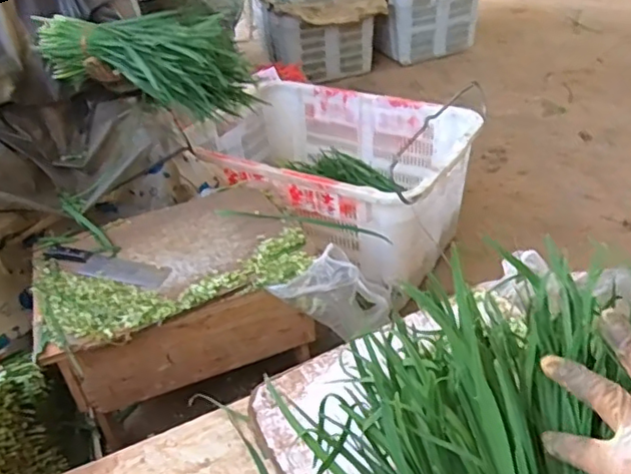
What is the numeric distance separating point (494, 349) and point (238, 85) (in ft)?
2.694

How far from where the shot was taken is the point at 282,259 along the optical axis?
1.115 meters

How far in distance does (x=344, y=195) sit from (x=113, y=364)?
56.4 centimetres

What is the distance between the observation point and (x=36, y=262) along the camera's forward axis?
1178mm

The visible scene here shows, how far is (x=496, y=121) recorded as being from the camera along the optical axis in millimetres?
2192

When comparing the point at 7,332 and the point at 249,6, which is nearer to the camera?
the point at 7,332

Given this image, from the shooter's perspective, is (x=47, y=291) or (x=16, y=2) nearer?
(x=47, y=291)

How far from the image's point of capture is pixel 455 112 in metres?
1.527

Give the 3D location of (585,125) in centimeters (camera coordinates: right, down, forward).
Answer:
(97.1, -40.0, 215.4)

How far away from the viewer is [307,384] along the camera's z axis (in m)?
0.846

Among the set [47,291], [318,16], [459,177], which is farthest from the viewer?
[318,16]

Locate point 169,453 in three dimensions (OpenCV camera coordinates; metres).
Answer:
(-0.195, 0.290, 0.793)

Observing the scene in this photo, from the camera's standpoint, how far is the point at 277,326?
1125 millimetres

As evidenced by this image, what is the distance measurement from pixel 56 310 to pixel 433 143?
1.006 metres

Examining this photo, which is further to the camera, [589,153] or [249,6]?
[249,6]

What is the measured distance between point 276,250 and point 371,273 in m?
0.312

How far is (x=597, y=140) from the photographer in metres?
2.055

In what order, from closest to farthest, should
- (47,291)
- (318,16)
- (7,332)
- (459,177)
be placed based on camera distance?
(47,291) → (7,332) → (459,177) → (318,16)

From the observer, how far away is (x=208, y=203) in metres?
1.312

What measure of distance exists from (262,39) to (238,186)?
164.3 cm

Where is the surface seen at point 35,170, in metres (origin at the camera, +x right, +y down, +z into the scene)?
(-0.624, -0.147, 1.326)

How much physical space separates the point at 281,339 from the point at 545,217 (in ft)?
3.162

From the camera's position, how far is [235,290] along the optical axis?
106.1 centimetres
